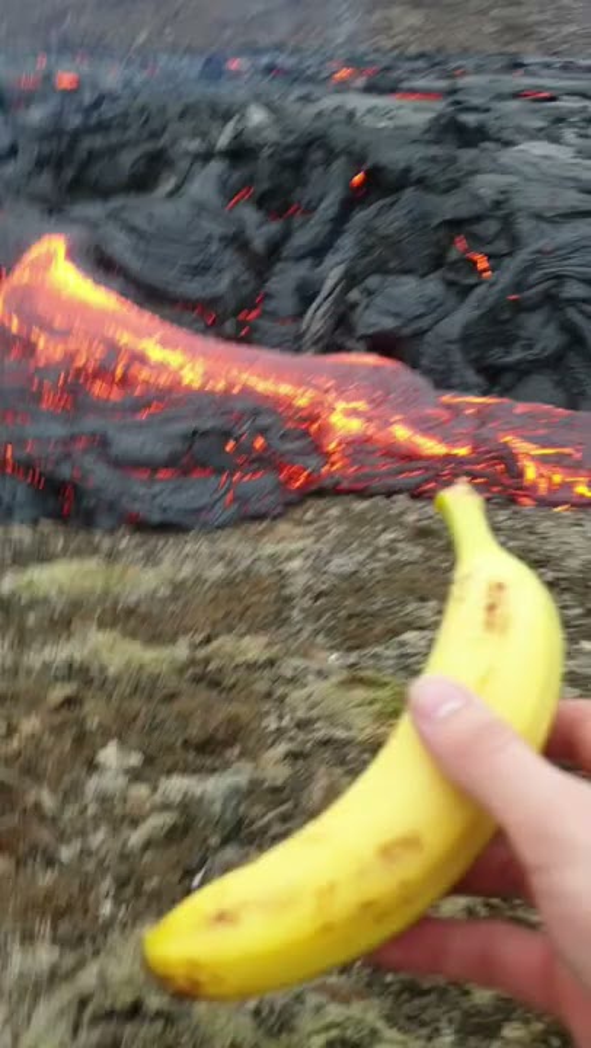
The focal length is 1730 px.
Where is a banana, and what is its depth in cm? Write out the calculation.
Pixel: (380, 808)
Opposite edges: (232, 996), (542, 585)
Size in the image = sqrt((542 - 232)**2 + (996 - 585)**2) = 515 px
Actual size ~ 16.8 cm
Depth = focal length * actual size / size in the image = 1730 * 16.8 / 515 = 56.4 cm
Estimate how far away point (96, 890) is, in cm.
73.6
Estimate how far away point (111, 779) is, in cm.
79.8
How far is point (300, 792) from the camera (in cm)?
80.1
